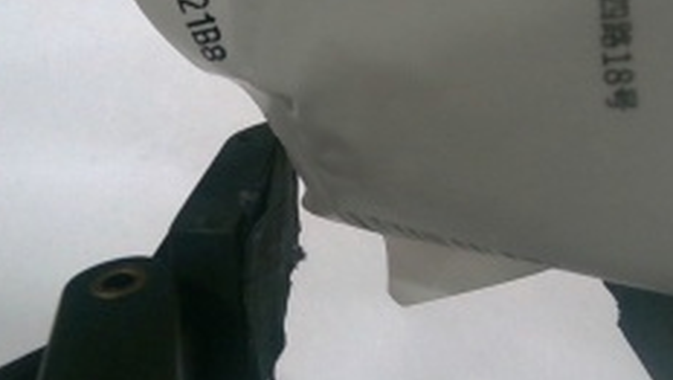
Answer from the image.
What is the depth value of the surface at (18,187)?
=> Somewhere near 20.9 cm.
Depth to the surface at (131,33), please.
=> Depth: 28.7 cm.
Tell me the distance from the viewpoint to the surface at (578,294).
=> Estimated at 18.8 cm.
